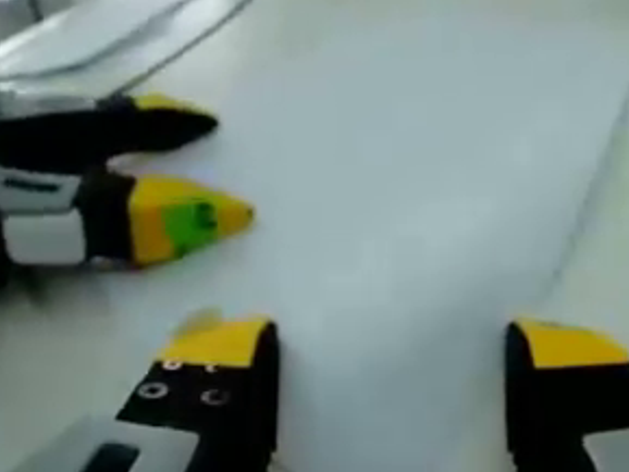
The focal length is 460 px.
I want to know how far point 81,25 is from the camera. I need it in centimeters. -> 57.4 cm
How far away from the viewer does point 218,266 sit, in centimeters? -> 17.6 cm
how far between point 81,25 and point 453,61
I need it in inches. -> 22.6 in
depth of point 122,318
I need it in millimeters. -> 165 mm
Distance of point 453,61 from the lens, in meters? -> 0.259 m
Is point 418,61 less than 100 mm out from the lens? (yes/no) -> no
